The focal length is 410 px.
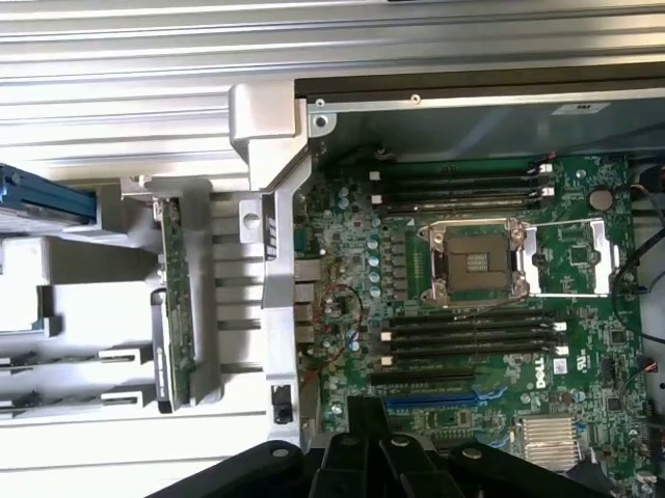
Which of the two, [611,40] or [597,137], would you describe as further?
[611,40]

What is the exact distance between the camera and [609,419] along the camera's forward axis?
356 mm

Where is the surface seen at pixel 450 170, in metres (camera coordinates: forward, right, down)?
(0.363, 0.106, -0.074)

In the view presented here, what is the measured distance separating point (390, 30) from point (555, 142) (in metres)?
0.184

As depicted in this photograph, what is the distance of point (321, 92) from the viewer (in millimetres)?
215

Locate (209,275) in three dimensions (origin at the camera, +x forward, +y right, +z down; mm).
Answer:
(380, -114, 20)

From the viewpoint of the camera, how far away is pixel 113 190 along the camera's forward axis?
1.170 ft

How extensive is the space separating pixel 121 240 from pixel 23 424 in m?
0.195

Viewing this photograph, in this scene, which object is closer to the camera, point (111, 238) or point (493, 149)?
point (493, 149)

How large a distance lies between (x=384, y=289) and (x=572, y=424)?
0.199 m

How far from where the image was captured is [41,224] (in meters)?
0.320

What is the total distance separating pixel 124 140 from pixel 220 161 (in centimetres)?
9.6

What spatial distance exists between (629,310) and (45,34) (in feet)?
1.995

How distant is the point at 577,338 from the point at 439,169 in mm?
194

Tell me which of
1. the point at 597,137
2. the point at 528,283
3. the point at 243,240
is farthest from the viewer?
the point at 528,283

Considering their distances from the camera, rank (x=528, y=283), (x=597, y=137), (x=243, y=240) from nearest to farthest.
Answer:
(x=243, y=240)
(x=597, y=137)
(x=528, y=283)

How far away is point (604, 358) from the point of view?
35.9 cm

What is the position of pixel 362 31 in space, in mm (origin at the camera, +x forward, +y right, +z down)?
(387, 29, -212)

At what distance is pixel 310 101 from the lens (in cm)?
21.5

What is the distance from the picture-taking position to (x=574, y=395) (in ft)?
1.171

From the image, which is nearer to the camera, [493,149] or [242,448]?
[493,149]

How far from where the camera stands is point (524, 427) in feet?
1.151

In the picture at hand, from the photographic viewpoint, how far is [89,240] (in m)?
0.373
